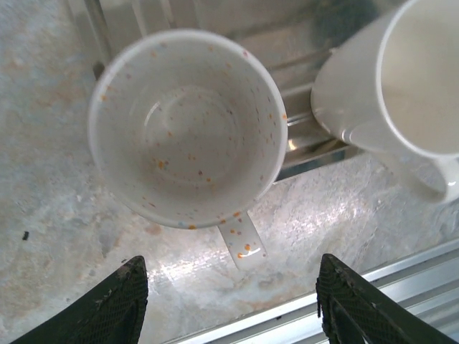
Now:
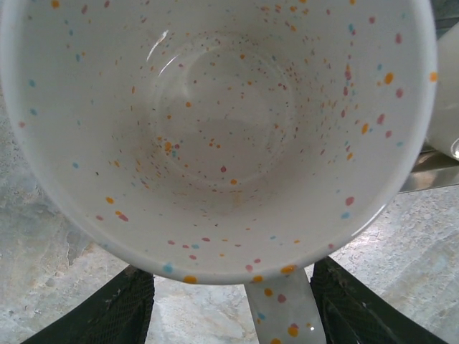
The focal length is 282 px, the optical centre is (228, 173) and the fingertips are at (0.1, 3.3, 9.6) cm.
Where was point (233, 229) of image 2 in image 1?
[210, 205]
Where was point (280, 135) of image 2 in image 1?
[233, 144]
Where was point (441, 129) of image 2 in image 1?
[335, 125]
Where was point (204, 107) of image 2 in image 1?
[180, 133]
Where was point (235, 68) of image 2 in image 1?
[196, 105]
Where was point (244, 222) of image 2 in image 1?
[217, 201]
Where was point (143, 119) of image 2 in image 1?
[141, 149]
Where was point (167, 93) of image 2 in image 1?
[154, 129]
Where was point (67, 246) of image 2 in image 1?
[100, 245]
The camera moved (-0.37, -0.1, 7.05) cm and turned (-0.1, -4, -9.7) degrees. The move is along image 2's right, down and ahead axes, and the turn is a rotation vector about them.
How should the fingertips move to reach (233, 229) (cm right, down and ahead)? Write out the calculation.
Match in image 1: (210, 205)
Lens distortion: small
Corrected for the turn = (210, 205) rotated by (0.1, 4, 9.7) degrees = (225, 203)
Disparity in y = 203 − 229 = -26 px
Pixels from centre = 203 − 173 = 30 px
Depth = (focal length × move down − pixels from centre × move ahead) ÷ disparity = (282 × (-0.1) − 30 × 7.05) ÷ (-26) = (-28.2 − 211.5) ÷ (-26) = -239.7 ÷ (-26) = 9.2 cm
Right of the camera = (x − centre x) × depth ÷ focal length = (233 − 228) × 9.2 ÷ 282 = 0.2 cm
Down from the camera = (y − centre y) × depth ÷ focal length = (229 − 173) × 9.2 ÷ 282 = 1.8 cm
Offset = (right, down, depth) − fingertips = (0.2, 1.8, 9.2) − (0.1, 3.3, 9.6) = (0.1, -1.5, -0.4) cm
Between the fingers? maybe
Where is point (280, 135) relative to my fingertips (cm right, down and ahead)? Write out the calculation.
Match in image 1: (233, 144)
Lens distortion: small
Corrected for the turn = (233, 144) rotated by (0.1, 4, 9.7) degrees = (258, 146)
Disparity in x = 258 − 280 = -22 px
Pixels from centre = 258 − 228 = 30 px
Depth = (focal length × move right − pixels from centre × move ahead) ÷ disparity = (282 × (-0.37) − 30 × 7.05) ÷ (-22) = (-104.34 − 211.5) ÷ (-22) = -315.84 ÷ (-22) = 14.4 cm
Right of the camera = (x − centre x) × depth ÷ focal length = (280 − 228) × 14.4 ÷ 282 = 2.7 cm
Down from the camera = (y − centre y) × depth ÷ focal length = (135 − 173) × 14.4 ÷ 282 = -1.9 cm
Offset = (right, down, depth) − fingertips = (2.7, -1.9, 14.4) − (0.1, 3.3, 9.6) = (2.6, -5.2, 4.8) cm
Between the fingers? no
